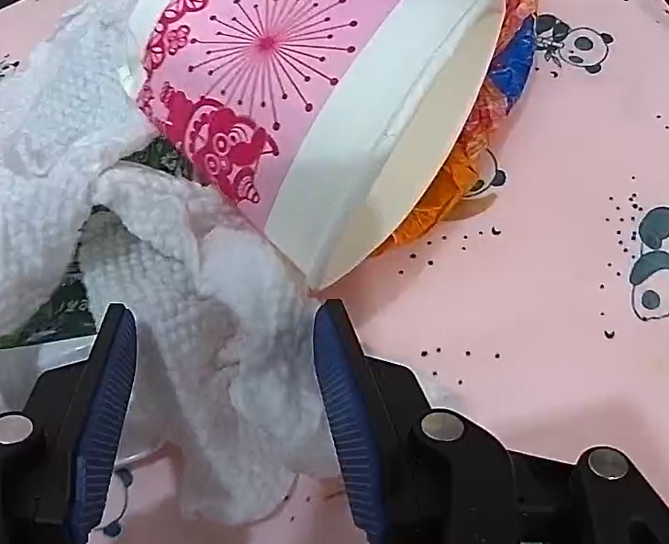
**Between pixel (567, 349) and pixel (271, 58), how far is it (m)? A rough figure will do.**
0.10 m

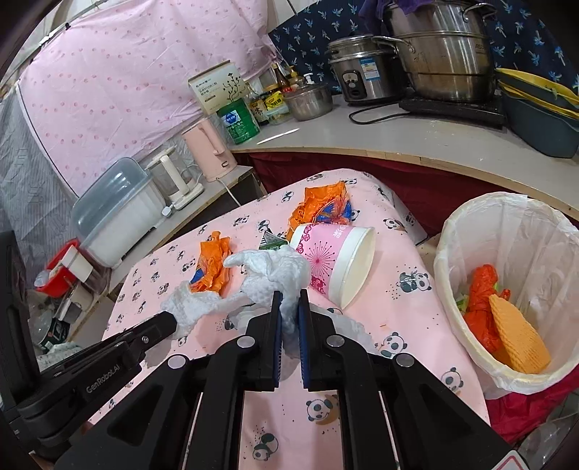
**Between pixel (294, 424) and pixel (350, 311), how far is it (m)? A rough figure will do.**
0.13 m

